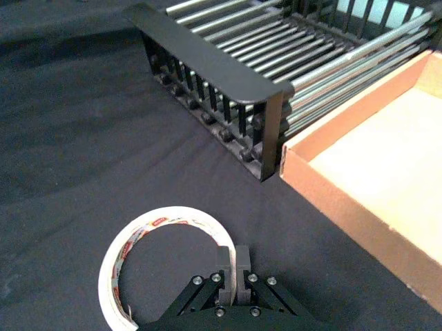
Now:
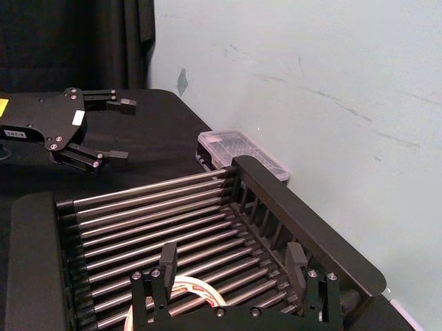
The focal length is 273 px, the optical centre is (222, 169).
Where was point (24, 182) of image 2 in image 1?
[99, 48]
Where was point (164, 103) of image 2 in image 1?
out of view
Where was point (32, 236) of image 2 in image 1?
[151, 21]
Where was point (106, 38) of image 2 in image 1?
out of view
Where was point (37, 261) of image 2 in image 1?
[166, 29]
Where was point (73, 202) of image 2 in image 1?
[164, 11]
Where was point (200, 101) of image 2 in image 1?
out of view
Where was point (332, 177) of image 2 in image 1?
out of view
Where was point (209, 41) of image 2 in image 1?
out of view
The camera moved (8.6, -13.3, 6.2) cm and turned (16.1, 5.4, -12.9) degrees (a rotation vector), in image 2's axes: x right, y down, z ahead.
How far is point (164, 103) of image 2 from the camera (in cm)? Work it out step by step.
In image 1: out of view, so can't triangulate
Depth by eye ≈ 70.5 cm
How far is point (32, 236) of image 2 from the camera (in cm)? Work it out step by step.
In image 1: (151, 21)
Lens distortion: small
Without the rotation = (151, 21) rotated by (-16.1, -5.4, 12.9) degrees = (156, 93)
Parallax in y = 93 − 236 = -143 px
Pixels from centre = 93 − 169 = -76 px
Depth = (focal length × move down − pixels from centre × move ahead) / parallax = (273 × (-13.3) − (-76) × 6.2) / (-143) = (-3630.9 − (-471.2)) / (-143) = -3159.7 / (-143) = 22.1 cm
